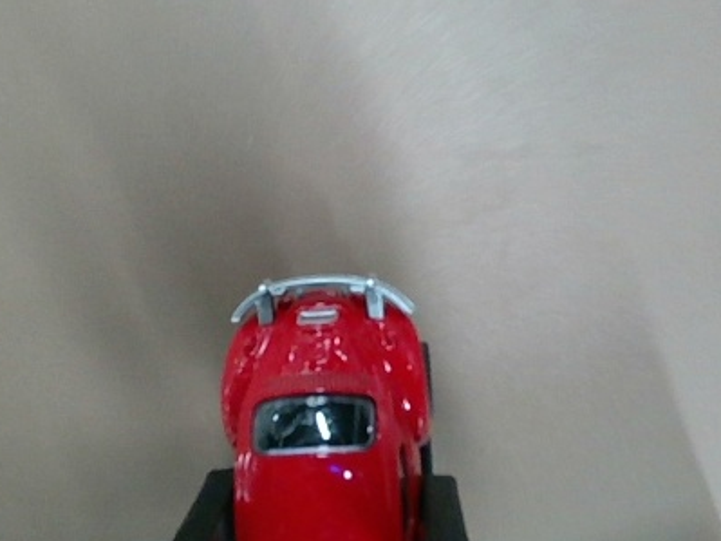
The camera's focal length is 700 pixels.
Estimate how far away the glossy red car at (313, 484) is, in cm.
14.4
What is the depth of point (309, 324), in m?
0.152
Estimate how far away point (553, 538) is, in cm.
25.7
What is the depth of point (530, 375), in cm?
24.4
